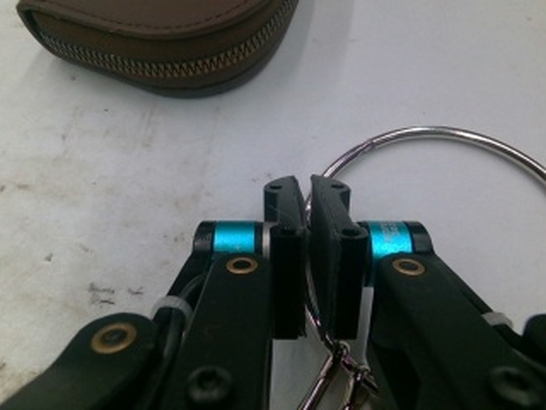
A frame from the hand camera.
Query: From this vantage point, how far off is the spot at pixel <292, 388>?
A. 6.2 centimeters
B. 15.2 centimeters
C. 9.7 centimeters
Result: C.
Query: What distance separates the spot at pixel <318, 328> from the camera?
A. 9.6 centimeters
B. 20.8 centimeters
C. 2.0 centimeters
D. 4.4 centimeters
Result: A.
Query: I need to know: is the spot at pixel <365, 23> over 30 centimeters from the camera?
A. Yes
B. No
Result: B.
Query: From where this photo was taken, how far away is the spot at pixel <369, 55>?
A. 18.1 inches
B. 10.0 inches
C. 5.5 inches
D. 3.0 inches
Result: C.
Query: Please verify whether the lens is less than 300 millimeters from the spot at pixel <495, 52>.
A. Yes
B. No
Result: A.
